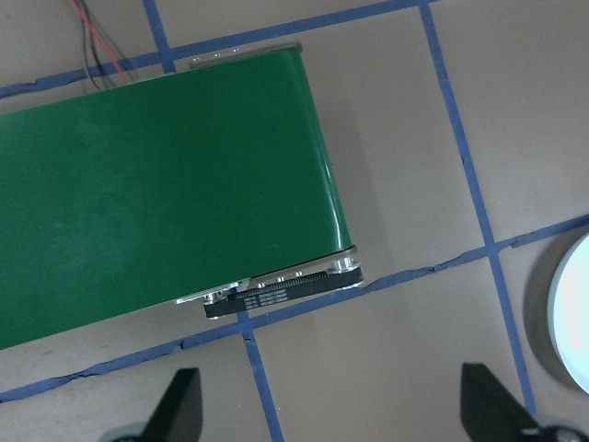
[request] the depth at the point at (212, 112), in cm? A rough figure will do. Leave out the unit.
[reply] 30
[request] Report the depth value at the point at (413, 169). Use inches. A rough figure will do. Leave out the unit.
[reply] 15
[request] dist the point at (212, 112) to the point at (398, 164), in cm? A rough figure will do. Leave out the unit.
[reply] 18
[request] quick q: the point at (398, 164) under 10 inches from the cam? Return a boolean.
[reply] false
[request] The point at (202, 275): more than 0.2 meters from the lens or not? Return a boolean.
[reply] true
